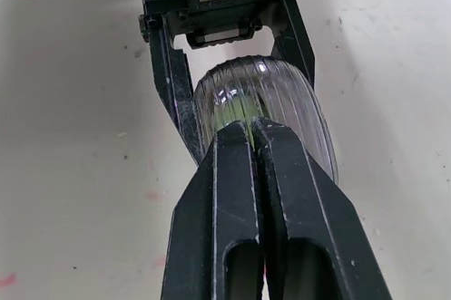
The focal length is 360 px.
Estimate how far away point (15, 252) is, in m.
0.187
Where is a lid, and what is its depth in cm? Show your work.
Location: (274, 108)
Edge pixels: (195, 93), (327, 125)
Apparent size = sqrt((327 - 195)^2 + (125 - 93)^2) = 136 px
Real size ≈ 4.9 cm
Distance from the camera = focal length * real size / apparent size = 360 * 4.9 / 136 = 13.0 cm
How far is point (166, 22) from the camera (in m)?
0.152
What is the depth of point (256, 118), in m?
0.100
